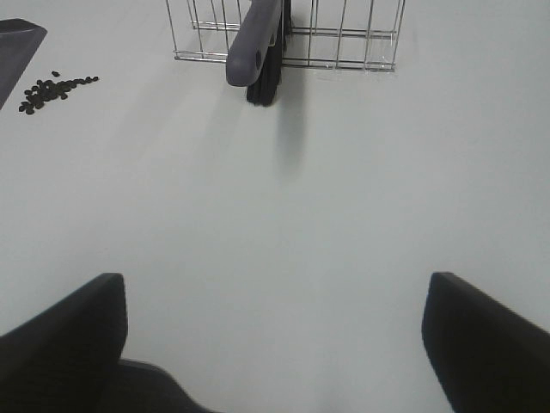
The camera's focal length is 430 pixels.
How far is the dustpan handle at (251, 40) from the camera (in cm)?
36.5
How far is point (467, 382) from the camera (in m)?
0.090
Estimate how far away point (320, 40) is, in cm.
62.2
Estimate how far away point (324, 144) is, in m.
0.489
